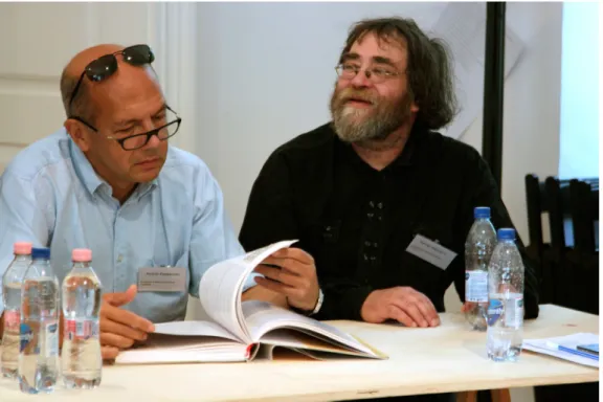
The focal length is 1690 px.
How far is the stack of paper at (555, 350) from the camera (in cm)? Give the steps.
Endpoints: (522, 341), (598, 356)
Physical size ~ 14.6 cm
Size in pixels = sqrt((598 - 522)**2 + (356 - 341)**2) = 77 px
Distance from the camera = focal length * physical size / size in pixels = 1690 * 14.6 / 77 = 320.4 cm
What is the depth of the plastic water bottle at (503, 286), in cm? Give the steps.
Endpoints: (507, 228), (504, 360)
Physical size ~ 24.8 cm
Size in pixels = sqrt((507 - 504)**2 + (360 - 228)**2) = 132 px
Distance from the camera = focal length * physical size / size in pixels = 1690 * 24.8 / 132 = 317.5 cm
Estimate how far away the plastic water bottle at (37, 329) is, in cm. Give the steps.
Endpoints: (41, 247), (37, 393)
Physical size ~ 24.6 cm
Size in pixels = sqrt((41 - 37)**2 + (393 - 247)**2) = 146 px
Distance from the camera = focal length * physical size / size in pixels = 1690 * 24.6 / 146 = 284.8 cm
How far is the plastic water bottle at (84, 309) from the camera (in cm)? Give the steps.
Endpoints: (81, 248), (81, 388)
Physical size ~ 23.5 cm
Size in pixels = 388 - 248 = 140 px
Distance from the camera = focal length * physical size / size in pixels = 1690 * 23.5 / 140 = 283.7 cm
